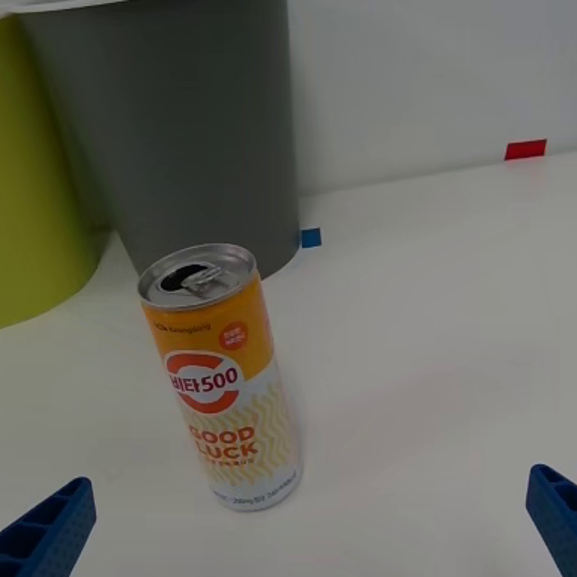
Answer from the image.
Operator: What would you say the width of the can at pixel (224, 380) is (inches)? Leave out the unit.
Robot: 1.9
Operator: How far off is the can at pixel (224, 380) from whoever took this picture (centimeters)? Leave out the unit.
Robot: 25.6
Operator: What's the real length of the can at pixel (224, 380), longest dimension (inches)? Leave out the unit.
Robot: 5.4
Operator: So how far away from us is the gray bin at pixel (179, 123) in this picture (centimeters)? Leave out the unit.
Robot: 41.1
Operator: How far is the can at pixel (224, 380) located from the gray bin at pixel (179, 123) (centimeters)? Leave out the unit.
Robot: 23.1
